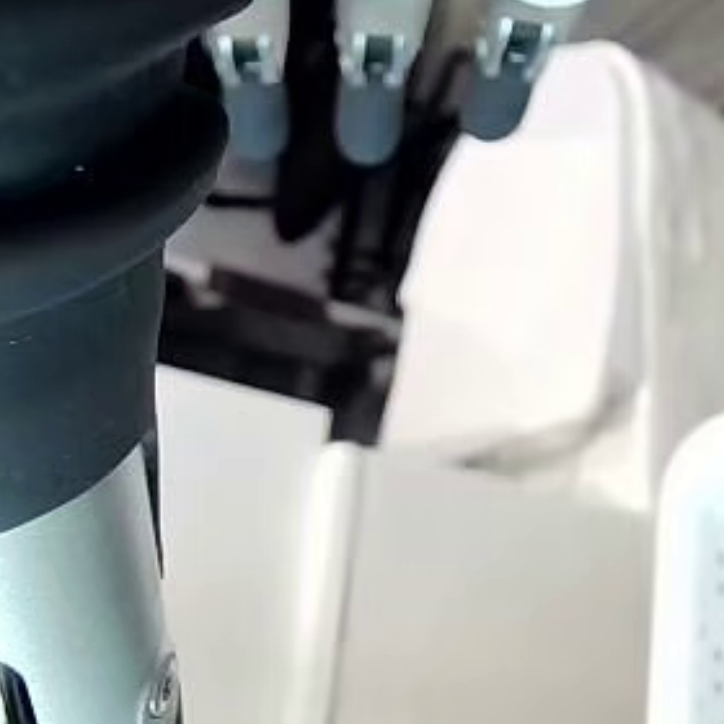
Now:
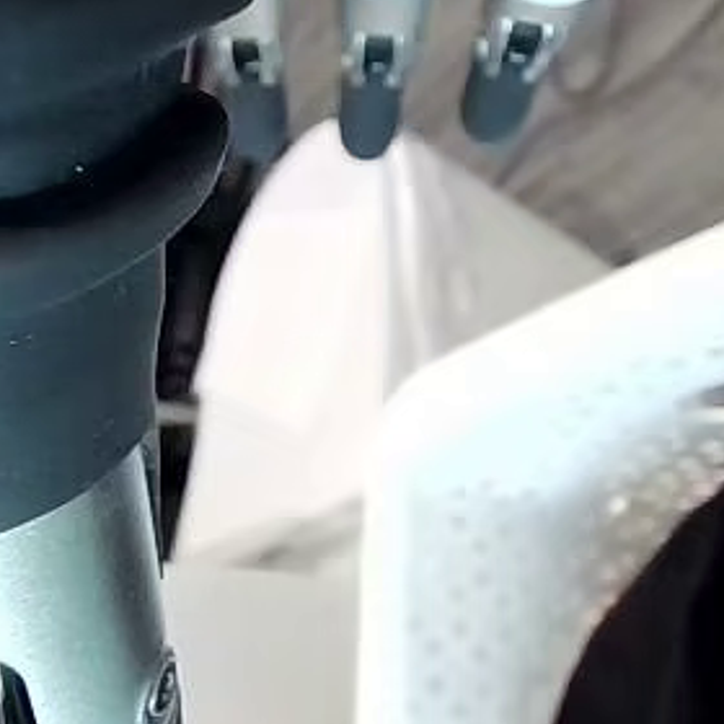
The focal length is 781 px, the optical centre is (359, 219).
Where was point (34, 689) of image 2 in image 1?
on the gripper
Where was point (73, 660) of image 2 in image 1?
on the gripper
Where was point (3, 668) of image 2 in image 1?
on the gripper
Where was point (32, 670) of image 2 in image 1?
on the gripper
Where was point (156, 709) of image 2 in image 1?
on the gripper
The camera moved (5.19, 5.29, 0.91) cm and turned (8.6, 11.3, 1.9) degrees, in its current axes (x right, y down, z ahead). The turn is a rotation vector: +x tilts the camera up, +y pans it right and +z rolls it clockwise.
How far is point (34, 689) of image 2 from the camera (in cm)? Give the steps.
Same point in image 1: it moves with the camera, so can't triangulate
Depth: about 8.3 cm
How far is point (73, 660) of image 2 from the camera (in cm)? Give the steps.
Same point in image 1: it moves with the camera, so can't triangulate
Depth: about 8.4 cm
